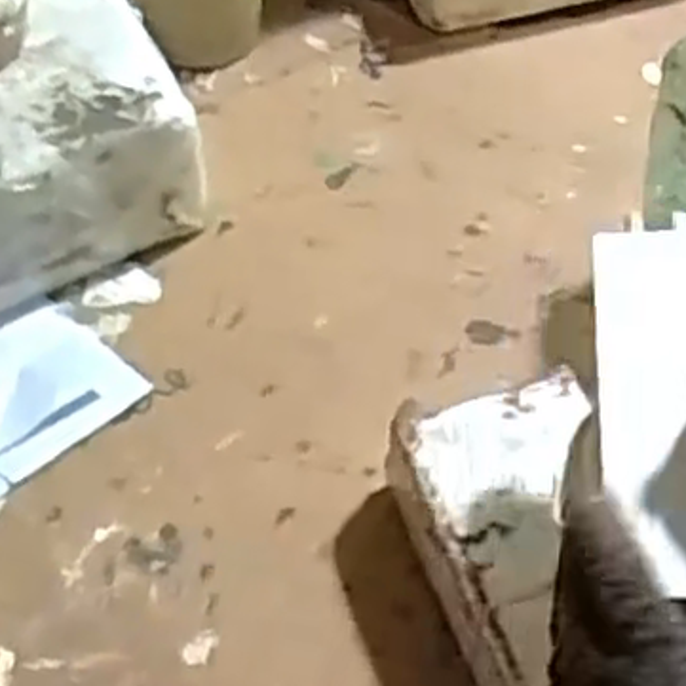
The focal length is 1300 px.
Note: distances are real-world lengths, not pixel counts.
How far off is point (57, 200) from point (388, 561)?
28.3cm

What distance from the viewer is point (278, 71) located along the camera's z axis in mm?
964

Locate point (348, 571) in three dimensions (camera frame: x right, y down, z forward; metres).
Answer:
(0.003, 0.112, 0.658)

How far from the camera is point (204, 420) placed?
73.3 cm

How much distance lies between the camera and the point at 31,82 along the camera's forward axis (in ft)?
2.577

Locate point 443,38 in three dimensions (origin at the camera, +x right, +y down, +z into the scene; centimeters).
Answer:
(7.8, -23.5, 98.7)

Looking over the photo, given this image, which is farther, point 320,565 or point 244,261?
point 244,261

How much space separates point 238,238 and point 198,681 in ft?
1.034

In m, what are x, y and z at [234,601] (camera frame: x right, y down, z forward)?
(-0.052, 0.125, 0.650)

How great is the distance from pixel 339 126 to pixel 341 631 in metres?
0.414

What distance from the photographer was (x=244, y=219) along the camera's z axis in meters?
0.855

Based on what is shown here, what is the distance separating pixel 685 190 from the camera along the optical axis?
2.412 ft

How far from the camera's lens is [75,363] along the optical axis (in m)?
0.760

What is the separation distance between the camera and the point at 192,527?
0.681m

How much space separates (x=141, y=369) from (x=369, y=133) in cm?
26.5

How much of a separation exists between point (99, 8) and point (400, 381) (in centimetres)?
32.4

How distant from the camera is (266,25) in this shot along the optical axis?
3.366ft

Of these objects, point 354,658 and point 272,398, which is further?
point 272,398

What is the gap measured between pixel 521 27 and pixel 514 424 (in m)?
0.462

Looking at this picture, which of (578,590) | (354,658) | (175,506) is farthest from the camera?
(175,506)

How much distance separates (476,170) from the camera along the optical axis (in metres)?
0.891

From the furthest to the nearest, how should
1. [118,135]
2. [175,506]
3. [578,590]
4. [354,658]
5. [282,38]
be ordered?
1. [282,38]
2. [118,135]
3. [175,506]
4. [354,658]
5. [578,590]
